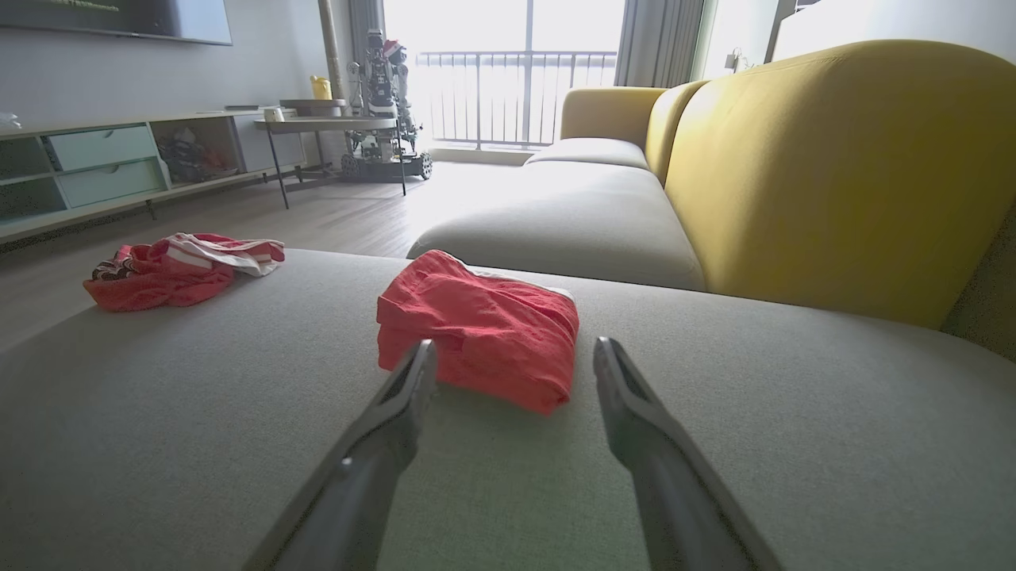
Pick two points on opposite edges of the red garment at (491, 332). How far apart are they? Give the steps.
Real span ≈ 15.0 cm
Endpoints: (378, 300), (574, 356)
Span in pixels = √((574 - 378)² + (356 - 300)²) = 204 px
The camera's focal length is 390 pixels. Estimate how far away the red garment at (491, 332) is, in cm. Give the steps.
Depth = focal length · real span / span in pixels = 390 · 15.0 / 204 = 28.7 cm
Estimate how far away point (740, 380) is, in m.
0.31
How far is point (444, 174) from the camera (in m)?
3.12
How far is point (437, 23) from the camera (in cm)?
342.4
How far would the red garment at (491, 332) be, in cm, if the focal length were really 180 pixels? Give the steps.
Depth = focal length · real span / span in pixels = 180 · 15.0 / 204 = 13.2 cm
